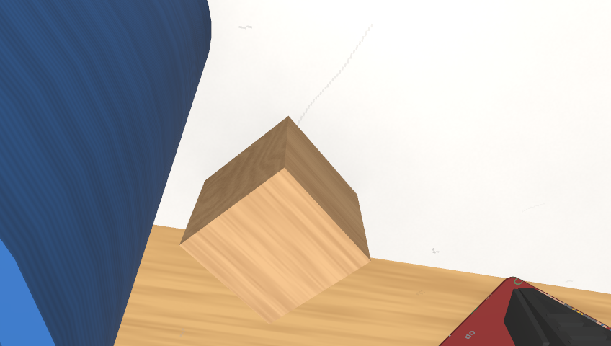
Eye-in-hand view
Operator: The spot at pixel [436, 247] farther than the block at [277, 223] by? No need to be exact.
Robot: 0.05 metres
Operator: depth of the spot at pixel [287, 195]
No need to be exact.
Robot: 0.11 metres
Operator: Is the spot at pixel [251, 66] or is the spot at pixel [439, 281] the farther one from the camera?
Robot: the spot at pixel [439, 281]
